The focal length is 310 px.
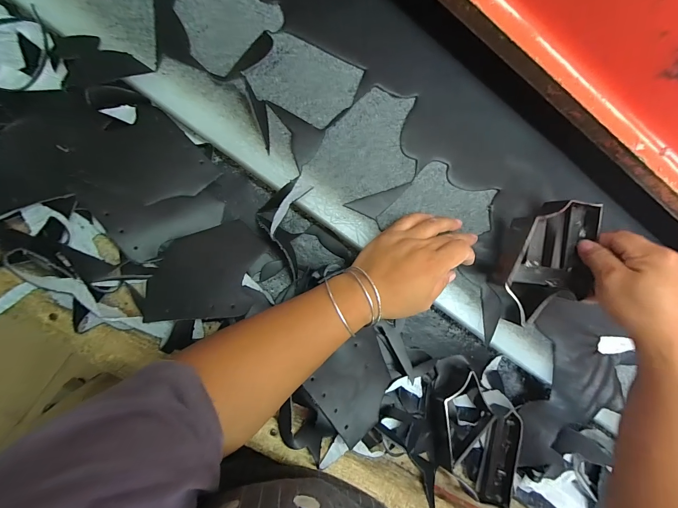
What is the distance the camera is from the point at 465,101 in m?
0.362

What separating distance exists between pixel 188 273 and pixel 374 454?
0.282m

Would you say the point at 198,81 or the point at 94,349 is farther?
the point at 198,81

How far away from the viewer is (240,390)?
242 mm

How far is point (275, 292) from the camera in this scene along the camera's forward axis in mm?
357

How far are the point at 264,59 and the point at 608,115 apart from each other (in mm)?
356

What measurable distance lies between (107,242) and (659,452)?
1.748ft

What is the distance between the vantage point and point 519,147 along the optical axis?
0.377 metres

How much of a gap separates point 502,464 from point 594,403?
0.470 feet

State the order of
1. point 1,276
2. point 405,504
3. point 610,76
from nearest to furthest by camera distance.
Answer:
point 1,276 → point 610,76 → point 405,504

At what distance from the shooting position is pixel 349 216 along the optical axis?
34.4 centimetres

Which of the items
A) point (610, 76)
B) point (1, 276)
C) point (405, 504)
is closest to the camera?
point (1, 276)

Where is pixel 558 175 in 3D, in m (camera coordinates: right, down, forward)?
(0.274, -0.098, 0.387)

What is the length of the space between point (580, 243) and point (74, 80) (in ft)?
1.822

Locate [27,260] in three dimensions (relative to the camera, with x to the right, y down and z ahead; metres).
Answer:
(-0.271, 0.006, 0.271)

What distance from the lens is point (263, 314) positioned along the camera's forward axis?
11.08 inches

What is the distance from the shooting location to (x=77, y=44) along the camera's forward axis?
0.975 feet

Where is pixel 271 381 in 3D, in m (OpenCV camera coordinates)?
(-0.057, 0.106, 0.259)

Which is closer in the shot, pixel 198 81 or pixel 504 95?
pixel 198 81

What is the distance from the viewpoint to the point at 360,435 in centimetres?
32.2

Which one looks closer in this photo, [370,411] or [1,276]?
[1,276]

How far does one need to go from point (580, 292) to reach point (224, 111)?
430mm

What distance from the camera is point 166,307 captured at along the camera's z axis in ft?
0.995
